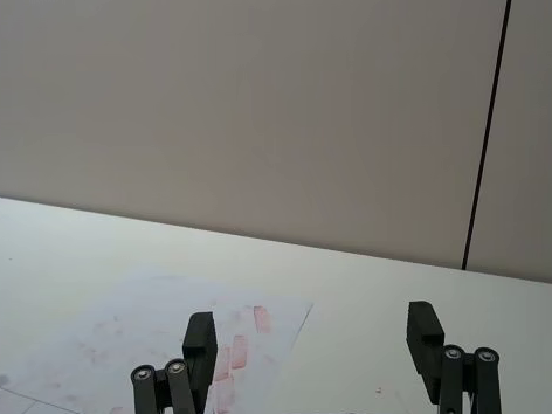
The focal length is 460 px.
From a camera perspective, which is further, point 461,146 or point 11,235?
point 11,235

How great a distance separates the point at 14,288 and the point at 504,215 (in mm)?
505

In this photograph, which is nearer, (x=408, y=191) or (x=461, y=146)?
(x=461, y=146)

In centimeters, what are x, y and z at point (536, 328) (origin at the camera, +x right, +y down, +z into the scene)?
(23.5, 10.9, 40.2)

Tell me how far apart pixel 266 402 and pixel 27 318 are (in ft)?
0.797

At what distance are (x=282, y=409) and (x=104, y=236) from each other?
0.339 meters

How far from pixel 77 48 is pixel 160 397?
523mm

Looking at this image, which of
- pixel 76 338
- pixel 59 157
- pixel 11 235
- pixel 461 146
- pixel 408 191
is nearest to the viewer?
pixel 76 338

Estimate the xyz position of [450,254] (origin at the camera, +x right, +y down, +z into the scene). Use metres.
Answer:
(0.193, 0.052, 0.498)

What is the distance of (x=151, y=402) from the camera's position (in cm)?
13.3

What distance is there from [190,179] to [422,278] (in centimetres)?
29.9

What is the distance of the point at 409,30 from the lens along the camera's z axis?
0.427 meters

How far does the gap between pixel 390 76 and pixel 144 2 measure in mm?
279

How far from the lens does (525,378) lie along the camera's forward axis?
1.159 ft

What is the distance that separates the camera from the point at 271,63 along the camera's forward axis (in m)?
0.485

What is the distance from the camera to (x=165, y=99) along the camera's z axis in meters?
0.545

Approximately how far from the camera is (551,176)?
43.3 cm

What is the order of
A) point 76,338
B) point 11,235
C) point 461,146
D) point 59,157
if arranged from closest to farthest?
point 76,338 → point 461,146 → point 11,235 → point 59,157

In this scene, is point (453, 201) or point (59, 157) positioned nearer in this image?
point (453, 201)

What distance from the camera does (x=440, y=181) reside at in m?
0.472

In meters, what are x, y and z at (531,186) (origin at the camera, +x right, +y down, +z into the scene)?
(0.254, -0.020, 0.443)

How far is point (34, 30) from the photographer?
0.566 metres

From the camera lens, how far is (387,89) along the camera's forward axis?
1.493 feet
